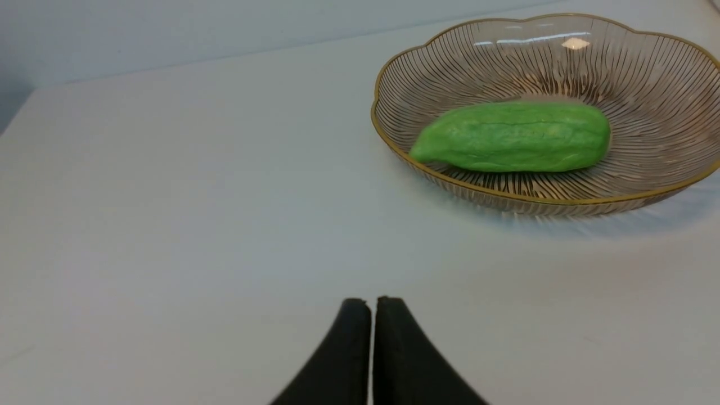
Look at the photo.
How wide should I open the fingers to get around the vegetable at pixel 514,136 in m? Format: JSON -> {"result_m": 0.047}
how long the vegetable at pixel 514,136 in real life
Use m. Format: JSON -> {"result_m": 0.120}
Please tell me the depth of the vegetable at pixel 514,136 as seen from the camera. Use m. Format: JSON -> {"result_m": 0.315}
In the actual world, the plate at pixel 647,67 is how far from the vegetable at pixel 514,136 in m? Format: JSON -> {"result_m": 0.160}
